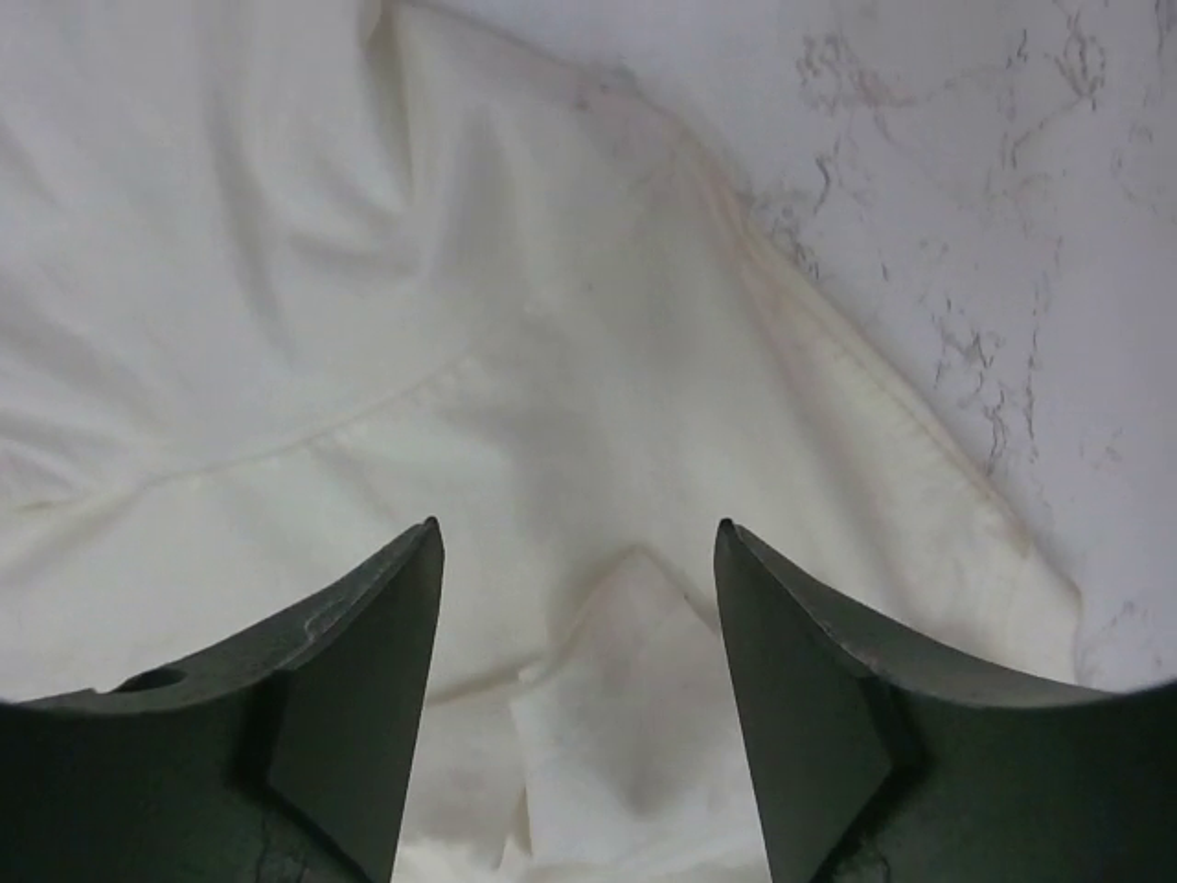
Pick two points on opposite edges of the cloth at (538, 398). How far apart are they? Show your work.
Physical size: about 17.6 cm
Edges: (538, 57), (538, 657)
Apparent size = 657 - 57 = 600 px
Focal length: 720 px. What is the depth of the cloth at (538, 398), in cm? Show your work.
Depth = focal length * physical size / apparent size = 720 * 17.6 / 600 = 21.1 cm
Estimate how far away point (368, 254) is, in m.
0.201
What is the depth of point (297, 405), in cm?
21.1
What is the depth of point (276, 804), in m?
0.072
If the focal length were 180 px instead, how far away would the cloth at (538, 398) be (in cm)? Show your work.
Depth = focal length * physical size / apparent size = 180 * 17.6 / 600 = 5.3 cm
